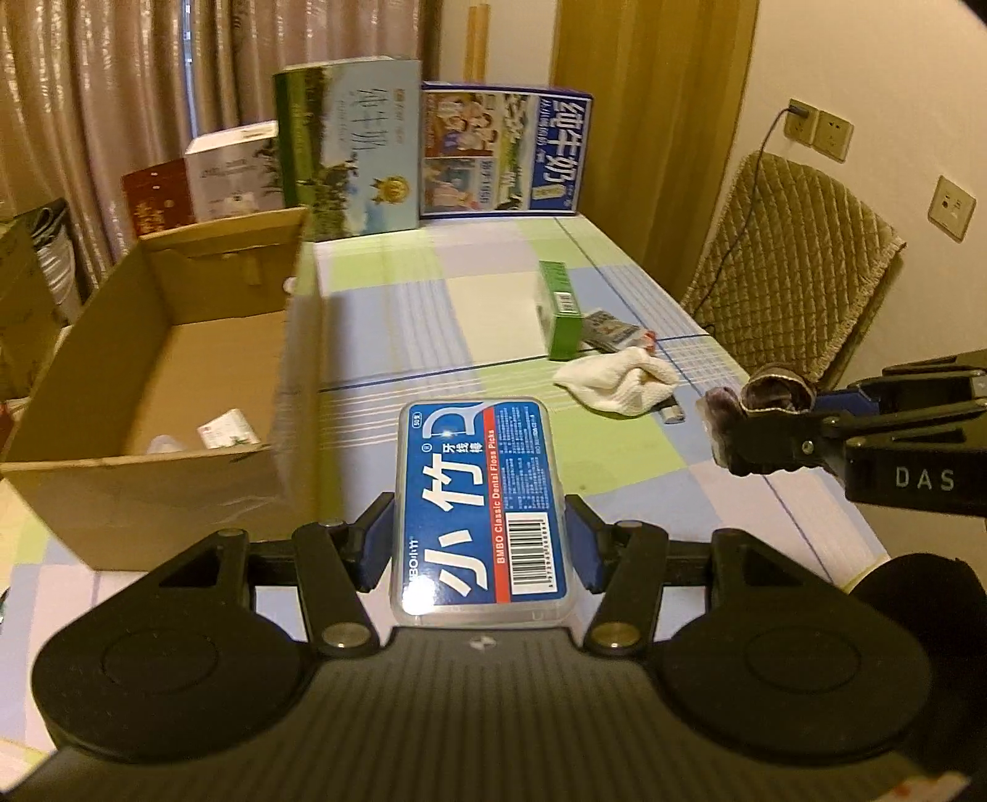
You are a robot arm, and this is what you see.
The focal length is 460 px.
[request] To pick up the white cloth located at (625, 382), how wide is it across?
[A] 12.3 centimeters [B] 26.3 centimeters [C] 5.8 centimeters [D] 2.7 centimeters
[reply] [C]
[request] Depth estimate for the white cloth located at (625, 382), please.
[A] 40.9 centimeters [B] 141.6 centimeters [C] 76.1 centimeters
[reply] [A]
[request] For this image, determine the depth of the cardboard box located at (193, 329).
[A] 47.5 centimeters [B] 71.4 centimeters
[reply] [A]
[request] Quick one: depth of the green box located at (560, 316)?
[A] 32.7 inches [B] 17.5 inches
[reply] [B]
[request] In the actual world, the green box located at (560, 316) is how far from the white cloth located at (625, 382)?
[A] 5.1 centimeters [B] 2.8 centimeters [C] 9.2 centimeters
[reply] [C]
